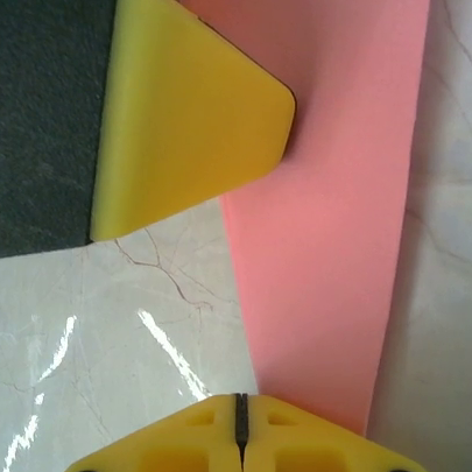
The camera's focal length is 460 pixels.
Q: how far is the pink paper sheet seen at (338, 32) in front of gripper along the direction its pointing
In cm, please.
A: 2.0cm ahead.
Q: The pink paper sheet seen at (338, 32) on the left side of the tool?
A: Nope
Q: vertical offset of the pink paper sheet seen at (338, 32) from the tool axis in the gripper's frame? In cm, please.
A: Move 7.1cm up.
